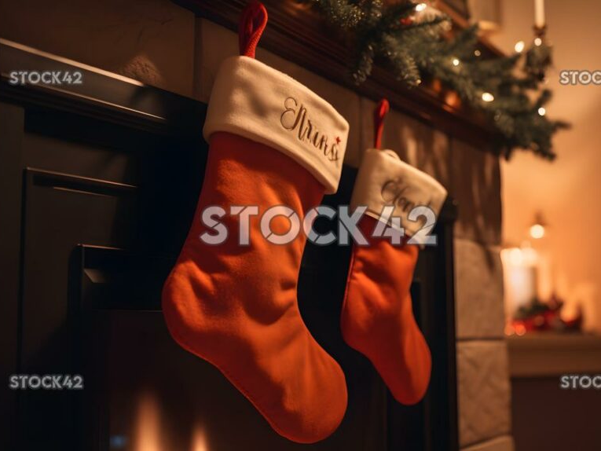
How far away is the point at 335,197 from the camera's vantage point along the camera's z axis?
3.97ft

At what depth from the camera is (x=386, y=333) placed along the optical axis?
116cm

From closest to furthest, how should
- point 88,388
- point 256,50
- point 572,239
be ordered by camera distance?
point 88,388
point 256,50
point 572,239

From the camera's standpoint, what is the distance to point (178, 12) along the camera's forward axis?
947 mm

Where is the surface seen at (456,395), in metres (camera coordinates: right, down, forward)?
(0.34, 0.37, 1.47)

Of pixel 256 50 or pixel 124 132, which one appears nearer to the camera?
pixel 124 132

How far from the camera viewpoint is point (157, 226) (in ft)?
3.01

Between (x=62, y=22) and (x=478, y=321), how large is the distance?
1.19 m

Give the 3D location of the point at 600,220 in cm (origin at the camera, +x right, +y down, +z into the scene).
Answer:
(130, -2, 289)

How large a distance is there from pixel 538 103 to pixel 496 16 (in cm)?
45

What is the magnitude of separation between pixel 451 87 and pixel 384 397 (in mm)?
667

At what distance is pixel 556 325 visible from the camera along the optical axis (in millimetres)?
2743

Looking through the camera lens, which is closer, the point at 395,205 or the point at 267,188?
the point at 267,188

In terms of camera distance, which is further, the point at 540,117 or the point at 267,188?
the point at 540,117

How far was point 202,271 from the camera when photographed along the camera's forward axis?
2.77 ft

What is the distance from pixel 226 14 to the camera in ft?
3.28

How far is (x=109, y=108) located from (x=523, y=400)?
6.03ft

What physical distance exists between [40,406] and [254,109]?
1.46 feet

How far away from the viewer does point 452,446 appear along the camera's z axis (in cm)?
144

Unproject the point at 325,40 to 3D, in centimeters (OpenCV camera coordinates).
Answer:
(4, -31, 114)

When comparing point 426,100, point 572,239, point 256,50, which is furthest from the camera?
point 572,239

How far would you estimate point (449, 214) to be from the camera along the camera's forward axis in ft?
4.84

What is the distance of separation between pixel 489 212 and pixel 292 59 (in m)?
0.85
